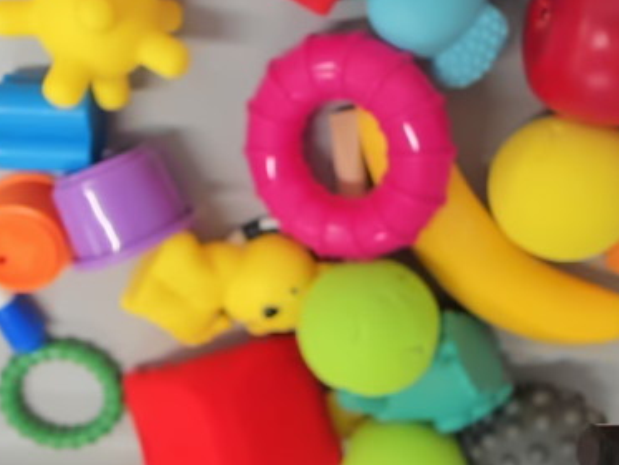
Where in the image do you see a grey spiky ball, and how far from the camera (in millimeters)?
[530, 450], 382 millimeters

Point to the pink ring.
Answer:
(350, 141)

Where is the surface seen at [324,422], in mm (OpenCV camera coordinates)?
(6, 95, 412)

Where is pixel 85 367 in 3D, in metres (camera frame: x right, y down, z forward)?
(-0.118, 0.071, 0.424)

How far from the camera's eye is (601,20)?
0.300 metres

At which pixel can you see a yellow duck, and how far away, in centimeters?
(226, 288), 37.5 centimeters

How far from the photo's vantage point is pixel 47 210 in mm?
363

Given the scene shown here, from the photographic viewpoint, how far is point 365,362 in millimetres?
340

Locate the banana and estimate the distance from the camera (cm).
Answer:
(516, 288), 37.0 cm

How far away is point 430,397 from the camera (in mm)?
372

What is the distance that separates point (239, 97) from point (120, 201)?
0.075m

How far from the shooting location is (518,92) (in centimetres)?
37.0

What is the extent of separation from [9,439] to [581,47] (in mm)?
346

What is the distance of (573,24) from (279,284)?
0.163 metres

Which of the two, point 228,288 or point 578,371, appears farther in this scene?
point 578,371

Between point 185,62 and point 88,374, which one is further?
point 88,374

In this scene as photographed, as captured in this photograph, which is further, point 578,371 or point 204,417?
point 578,371

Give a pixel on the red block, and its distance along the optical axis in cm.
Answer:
(234, 424), 38.6 cm

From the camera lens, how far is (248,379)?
0.391m

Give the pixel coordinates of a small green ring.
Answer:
[60, 392]

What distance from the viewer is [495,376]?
1.257ft

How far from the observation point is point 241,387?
15.30 inches

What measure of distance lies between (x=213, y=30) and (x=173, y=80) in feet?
0.096
